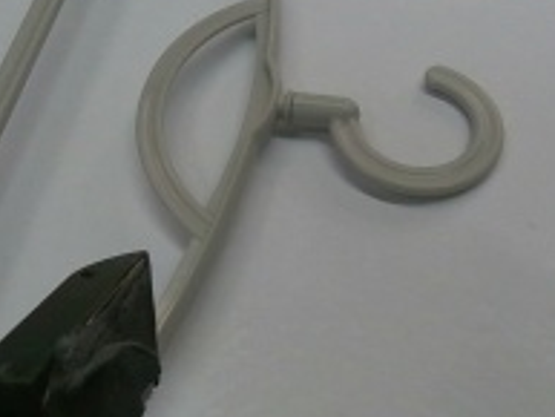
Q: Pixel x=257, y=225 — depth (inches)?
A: 8.6 in
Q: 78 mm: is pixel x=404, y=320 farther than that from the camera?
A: yes
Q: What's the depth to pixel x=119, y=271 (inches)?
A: 3.5 in
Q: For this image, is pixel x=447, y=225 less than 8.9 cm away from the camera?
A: no
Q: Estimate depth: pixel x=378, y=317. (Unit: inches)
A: 7.6 in
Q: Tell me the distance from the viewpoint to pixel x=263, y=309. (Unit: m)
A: 0.201 m
